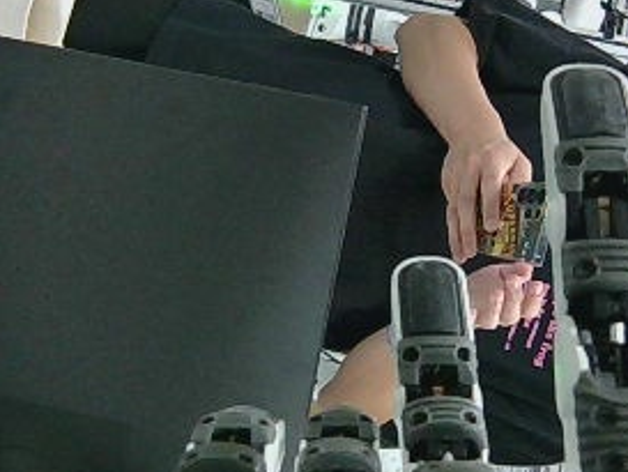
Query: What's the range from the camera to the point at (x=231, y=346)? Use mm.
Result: About 632 mm
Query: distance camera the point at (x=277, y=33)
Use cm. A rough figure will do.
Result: About 126 cm
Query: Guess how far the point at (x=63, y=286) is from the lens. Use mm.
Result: About 643 mm
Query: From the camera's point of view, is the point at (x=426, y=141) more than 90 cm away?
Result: Yes
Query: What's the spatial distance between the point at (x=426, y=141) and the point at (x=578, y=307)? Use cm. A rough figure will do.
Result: About 107 cm
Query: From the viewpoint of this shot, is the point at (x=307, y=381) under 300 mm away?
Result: No
